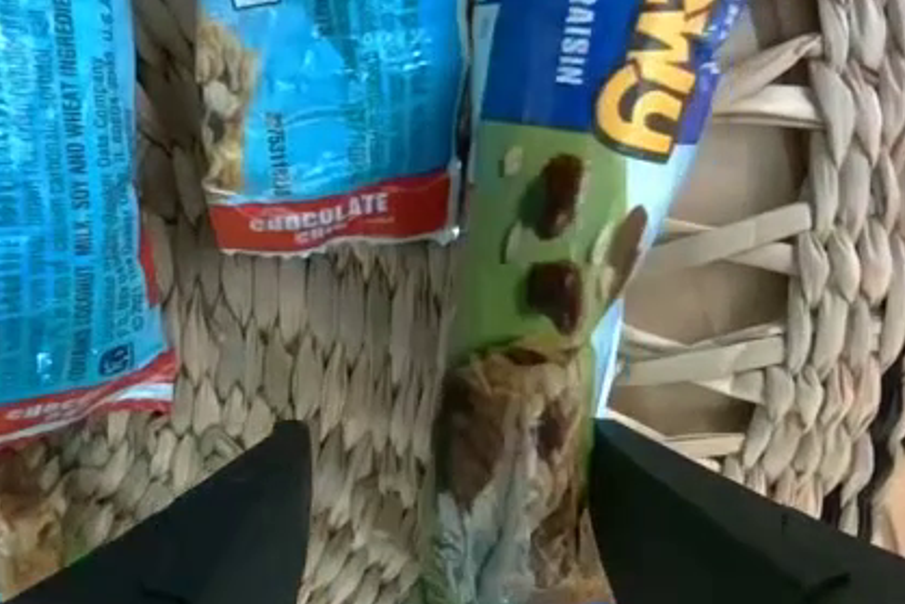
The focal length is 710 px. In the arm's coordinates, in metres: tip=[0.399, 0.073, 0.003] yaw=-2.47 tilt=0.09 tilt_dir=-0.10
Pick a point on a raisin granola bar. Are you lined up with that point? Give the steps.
Raisin granola bar: pixel (520, 421)
Where the gripper would land: (463, 457)
Error right in the image ≈ 0.006 m
Error up in the image ≈ 0.014 m
Image right, in the arm's axes = (cos(yaw), sin(yaw)) = (cos(-2.47), sin(-2.47)) = (-0.783, -0.622)
Image up, in the arm's axes = (-sin(yaw), cos(yaw)) = (0.622, -0.783)
Move = error right × image right + error up × image up = 0.006 × (-0.783, -0.622) + 0.014 × (0.622, -0.783) = (0.004, -0.015) m
New position = tip + move = (0.399, 0.073) + (0.004, -0.015) = (0.403, 0.058) m
Length of the move = √(0.004² + (-0.015)²) = 0.016 m
Lined up (within 0.02 m)? 0.016 < 0.02, so yes
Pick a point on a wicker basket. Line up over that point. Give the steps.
Wicker basket: pixel (834, 234)
Where the gripper would land: (463, 457)
Error right in the image ≈ 0.053 m
Error up in the image ≈ 0.035 m
Image right, in the arm's axes = (cos(yaw), sin(yaw)) = (cos(-2.47), sin(-2.47)) = (-0.783, -0.622)
Image up, in the arm's axes = (-sin(yaw), cos(yaw)) = (0.622, -0.783)
Move = error right × image right + error up × image up = 0.053 × (-0.783, -0.622) + 0.035 × (0.622, -0.783) = (-0.020, -0.060) m
New position = tip + move = (0.399, 0.073) + (-0.020, -0.060) = (0.379, 0.013) m
Length of the move = √((-0.020)² + (-0.060)²) = 0.063 m
Lined up before the move (within 0.02 m)? 0.063 ≥ 0.02, so no
